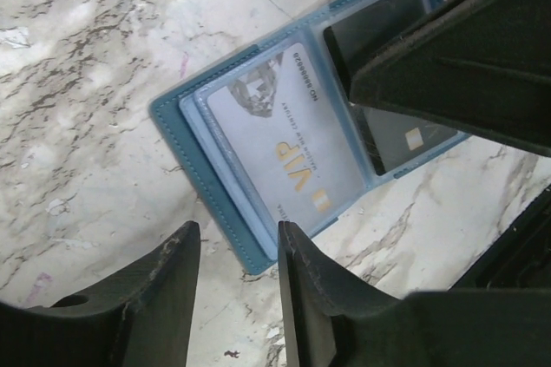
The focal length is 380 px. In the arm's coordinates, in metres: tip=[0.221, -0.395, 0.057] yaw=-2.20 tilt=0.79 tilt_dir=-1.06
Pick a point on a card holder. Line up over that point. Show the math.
Card holder: pixel (284, 151)
Spot straight below the gripper: (211, 207)
Offset right in the picture ≈ 0.039 m
Offset up in the picture ≈ 0.027 m
Picture right, in the arm's axes = (cos(yaw), sin(yaw)) = (cos(-2.20), sin(-2.20)) = (-0.589, -0.808)
Picture up, in the arm's axes = (-sin(yaw), cos(yaw)) = (0.808, -0.589)
Move = offset right × picture right + offset up × picture up = 0.039 × (-0.589, -0.808) + 0.027 × (0.808, -0.589) = (-0.001, -0.047) m
Goal = tip + move = (0.221, -0.395) + (-0.001, -0.047) = (0.220, -0.442) m
Length of the move = √((-0.001)² + (-0.047)²) = 0.047 m
Lined up before moving (within 0.02 m)? 0.047 ≥ 0.02, so no
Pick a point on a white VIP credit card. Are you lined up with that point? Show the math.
White VIP credit card: pixel (272, 110)
Spot straight below the gripper: (211, 207)
Offset right in the picture ≈ 0.031 m
Offset up in the picture ≈ 0.047 m
Picture right, in the arm's axes = (cos(yaw), sin(yaw)) = (cos(-2.20), sin(-2.20)) = (-0.589, -0.808)
Picture up, in the arm's axes = (-sin(yaw), cos(yaw)) = (0.808, -0.589)
Move = offset right × picture right + offset up × picture up = 0.031 × (-0.589, -0.808) + 0.047 × (0.808, -0.589) = (0.020, -0.053) m
Goal = tip + move = (0.221, -0.395) + (0.020, -0.053) = (0.241, -0.448) m
Length of the move = √(0.020² + (-0.053)²) = 0.057 m
Lined up (within 0.02 m)? 0.057 ≥ 0.02, so no
